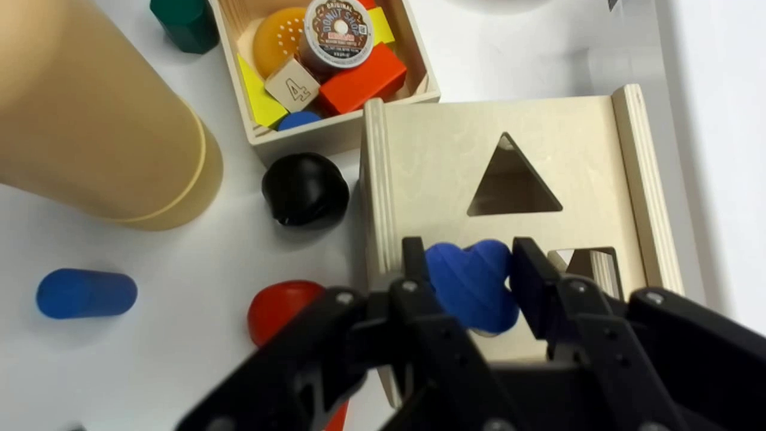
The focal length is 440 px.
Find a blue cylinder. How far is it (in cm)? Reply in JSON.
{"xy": [78, 292], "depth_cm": 25.3}
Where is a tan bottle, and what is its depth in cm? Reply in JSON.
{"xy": [110, 150], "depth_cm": 20.2}
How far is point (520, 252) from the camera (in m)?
0.15
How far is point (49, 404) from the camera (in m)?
0.30
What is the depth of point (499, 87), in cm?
37.5
